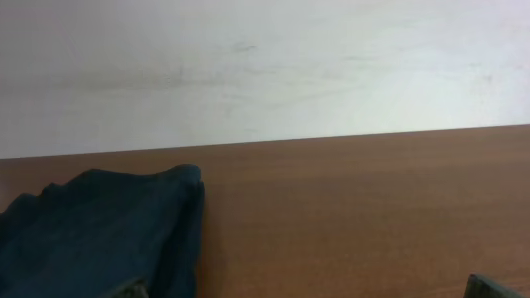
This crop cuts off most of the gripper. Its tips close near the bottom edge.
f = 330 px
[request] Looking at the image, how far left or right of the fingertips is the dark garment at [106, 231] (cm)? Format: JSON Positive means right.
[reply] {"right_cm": -20.5}
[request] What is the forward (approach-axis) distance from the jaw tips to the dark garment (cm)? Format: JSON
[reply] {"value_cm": 19.7}
